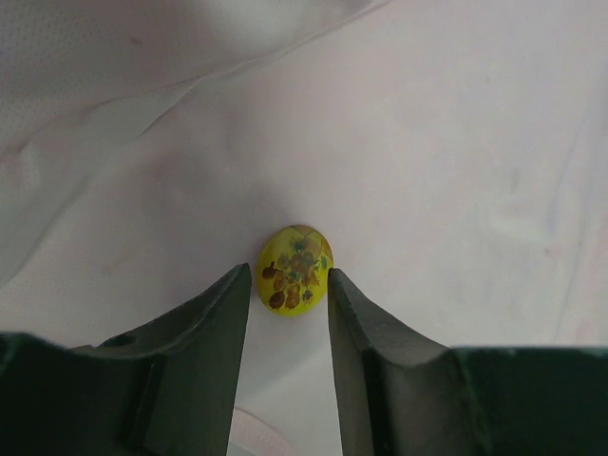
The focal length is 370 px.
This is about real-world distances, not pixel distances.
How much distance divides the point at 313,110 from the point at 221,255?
0.255 ft

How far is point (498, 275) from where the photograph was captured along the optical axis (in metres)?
0.261

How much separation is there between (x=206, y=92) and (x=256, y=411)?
15.3 cm

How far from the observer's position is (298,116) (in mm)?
169

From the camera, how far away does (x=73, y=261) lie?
0.137 meters

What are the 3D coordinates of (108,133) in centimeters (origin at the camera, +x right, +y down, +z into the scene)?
(-7.1, -3.5, 13.5)

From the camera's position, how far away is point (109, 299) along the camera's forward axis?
0.476 feet

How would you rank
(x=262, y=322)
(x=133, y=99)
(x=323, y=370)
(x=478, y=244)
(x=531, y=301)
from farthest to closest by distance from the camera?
(x=531, y=301) > (x=478, y=244) > (x=323, y=370) > (x=262, y=322) > (x=133, y=99)

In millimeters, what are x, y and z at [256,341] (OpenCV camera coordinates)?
(-23, 54, 180)

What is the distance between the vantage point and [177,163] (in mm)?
148

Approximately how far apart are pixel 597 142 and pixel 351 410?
328mm

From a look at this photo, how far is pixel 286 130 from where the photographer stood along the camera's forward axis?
167 mm

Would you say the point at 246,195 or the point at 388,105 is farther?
the point at 388,105

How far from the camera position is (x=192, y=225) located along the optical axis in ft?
0.509

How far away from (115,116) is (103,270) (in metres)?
0.058

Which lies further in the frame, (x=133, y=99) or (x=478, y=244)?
(x=478, y=244)

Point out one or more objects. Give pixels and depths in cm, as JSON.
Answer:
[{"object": "brooch", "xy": [296, 269], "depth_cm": 16.8}]

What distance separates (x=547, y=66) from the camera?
24.5cm
